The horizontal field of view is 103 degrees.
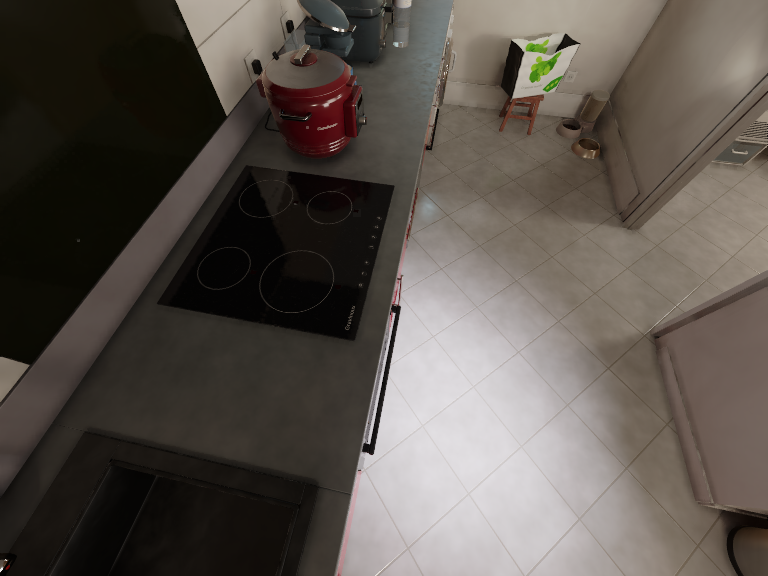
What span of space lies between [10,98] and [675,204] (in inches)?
133.04

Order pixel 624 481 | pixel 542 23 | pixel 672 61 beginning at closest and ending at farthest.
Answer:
pixel 624 481 < pixel 672 61 < pixel 542 23

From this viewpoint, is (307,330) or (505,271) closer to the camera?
(307,330)

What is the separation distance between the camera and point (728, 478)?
126.4 centimetres

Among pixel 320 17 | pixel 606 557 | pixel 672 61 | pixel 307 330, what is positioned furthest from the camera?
pixel 672 61

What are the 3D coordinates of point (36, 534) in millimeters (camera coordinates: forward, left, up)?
(582, 662, -470)

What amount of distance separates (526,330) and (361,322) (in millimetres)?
1326

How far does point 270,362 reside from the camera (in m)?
0.76

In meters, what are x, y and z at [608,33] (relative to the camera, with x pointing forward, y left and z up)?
(2.340, -1.718, 1.948)

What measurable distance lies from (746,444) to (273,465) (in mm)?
1794

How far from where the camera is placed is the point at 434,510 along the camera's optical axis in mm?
1349

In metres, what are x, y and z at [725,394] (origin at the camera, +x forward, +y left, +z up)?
(1.330, -1.486, -0.463)

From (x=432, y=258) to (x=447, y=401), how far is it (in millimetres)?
912

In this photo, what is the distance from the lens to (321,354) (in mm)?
772

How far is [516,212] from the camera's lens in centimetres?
226.2

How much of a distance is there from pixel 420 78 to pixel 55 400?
173.7 cm

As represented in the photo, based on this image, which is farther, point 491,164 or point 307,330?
point 491,164

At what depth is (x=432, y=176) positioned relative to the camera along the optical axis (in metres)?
2.46

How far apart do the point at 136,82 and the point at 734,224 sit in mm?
3467

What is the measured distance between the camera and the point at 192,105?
930 millimetres

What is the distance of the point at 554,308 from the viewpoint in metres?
1.86

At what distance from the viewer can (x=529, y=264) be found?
202.4cm

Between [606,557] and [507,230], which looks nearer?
[606,557]
